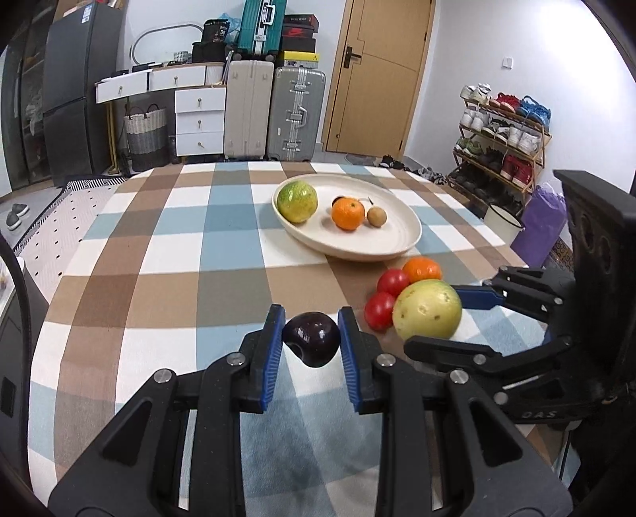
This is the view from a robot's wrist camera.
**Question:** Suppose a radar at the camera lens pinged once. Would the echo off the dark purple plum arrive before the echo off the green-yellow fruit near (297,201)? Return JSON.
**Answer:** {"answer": "yes"}

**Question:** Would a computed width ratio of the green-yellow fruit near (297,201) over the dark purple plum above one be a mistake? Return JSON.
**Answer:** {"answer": "no"}

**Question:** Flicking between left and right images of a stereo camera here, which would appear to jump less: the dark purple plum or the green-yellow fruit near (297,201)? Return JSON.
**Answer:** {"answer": "the green-yellow fruit"}

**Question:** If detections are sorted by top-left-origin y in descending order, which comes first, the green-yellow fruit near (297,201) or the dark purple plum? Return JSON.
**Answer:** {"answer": "the dark purple plum"}

